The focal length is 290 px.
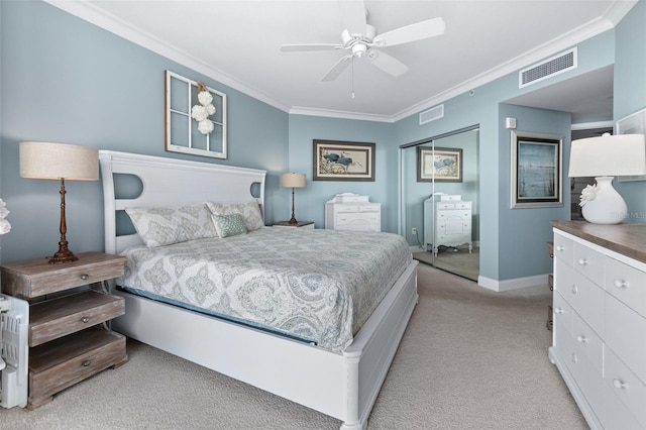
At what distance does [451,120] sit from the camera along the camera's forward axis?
429 centimetres

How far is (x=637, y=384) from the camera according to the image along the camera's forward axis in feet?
3.51

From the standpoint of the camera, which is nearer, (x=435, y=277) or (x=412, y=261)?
(x=412, y=261)

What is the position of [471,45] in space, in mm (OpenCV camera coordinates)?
(1491, -1693, 2951)

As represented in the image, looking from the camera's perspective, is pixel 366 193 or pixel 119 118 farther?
pixel 366 193

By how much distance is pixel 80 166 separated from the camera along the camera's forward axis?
73.5 inches

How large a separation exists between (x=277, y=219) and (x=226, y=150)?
1.47 metres

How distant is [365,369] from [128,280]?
187 cm

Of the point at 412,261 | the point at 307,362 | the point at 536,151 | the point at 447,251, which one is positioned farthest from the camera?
the point at 447,251

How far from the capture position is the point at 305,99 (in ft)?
15.0

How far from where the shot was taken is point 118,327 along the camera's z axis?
7.72ft

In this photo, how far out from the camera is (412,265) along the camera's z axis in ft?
10.0

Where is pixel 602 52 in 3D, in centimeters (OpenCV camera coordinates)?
(247, -143, 261)

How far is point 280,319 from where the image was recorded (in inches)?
61.9

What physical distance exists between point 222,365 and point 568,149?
4.90 metres

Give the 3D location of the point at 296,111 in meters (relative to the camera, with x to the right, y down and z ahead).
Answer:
(-0.46, -1.77, 5.04)

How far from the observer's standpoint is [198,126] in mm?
3352

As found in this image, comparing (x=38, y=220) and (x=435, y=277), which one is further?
(x=435, y=277)

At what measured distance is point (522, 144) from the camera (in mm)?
3742

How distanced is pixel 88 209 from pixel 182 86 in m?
1.59

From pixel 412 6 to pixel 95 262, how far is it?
2945 mm

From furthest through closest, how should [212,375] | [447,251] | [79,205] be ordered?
[447,251] → [79,205] → [212,375]

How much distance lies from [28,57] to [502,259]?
193 inches
